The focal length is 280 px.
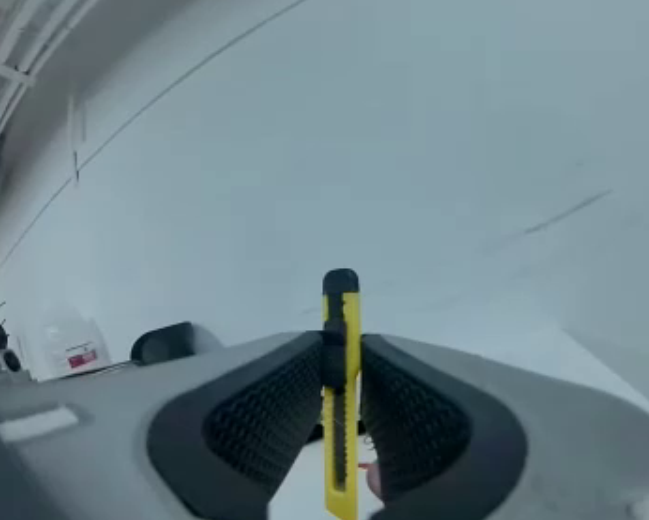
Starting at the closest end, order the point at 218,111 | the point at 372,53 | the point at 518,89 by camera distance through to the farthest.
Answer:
the point at 518,89 → the point at 372,53 → the point at 218,111

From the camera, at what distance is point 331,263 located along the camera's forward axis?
871mm

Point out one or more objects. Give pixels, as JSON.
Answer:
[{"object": "knife", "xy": [342, 387]}]

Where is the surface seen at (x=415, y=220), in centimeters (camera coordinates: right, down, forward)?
(25.5, -10.5, 76.2)

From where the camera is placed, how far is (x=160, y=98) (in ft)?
3.444

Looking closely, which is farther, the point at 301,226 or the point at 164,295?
the point at 164,295

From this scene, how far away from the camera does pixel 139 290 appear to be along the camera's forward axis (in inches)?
48.58

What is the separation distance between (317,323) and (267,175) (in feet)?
1.671

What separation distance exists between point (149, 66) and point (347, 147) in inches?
45.06

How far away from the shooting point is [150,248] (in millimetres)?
1163

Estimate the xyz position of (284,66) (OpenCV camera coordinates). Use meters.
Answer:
(-0.151, -0.653, 0.822)

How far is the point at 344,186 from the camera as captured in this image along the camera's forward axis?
0.819 meters

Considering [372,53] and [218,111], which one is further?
[218,111]

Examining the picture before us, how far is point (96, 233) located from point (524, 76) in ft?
6.585

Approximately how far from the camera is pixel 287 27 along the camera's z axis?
792mm

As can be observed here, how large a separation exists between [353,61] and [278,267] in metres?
0.713

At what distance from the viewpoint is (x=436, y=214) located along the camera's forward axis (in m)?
0.740

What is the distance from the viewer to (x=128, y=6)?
3.373ft
